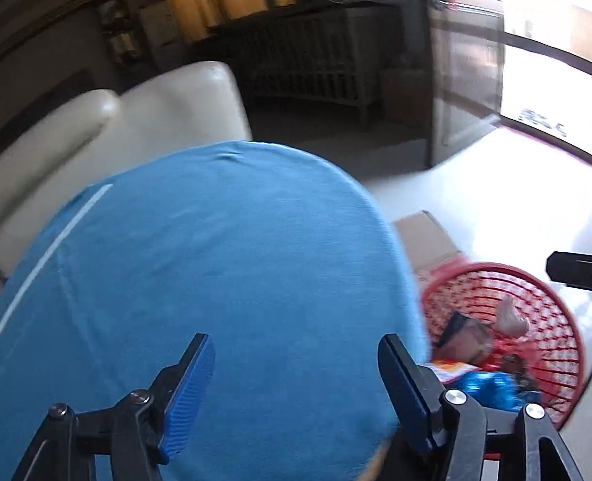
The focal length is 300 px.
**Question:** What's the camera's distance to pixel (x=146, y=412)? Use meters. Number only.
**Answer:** 0.064

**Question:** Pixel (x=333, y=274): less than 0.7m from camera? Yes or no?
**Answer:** Yes

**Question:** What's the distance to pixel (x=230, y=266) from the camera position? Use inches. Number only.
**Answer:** 13.4

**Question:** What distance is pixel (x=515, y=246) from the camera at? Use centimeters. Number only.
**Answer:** 96.4

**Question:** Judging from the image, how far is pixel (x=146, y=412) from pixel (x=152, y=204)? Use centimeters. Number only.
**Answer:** 50.2

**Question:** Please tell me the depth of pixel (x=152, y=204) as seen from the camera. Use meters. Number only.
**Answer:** 0.499

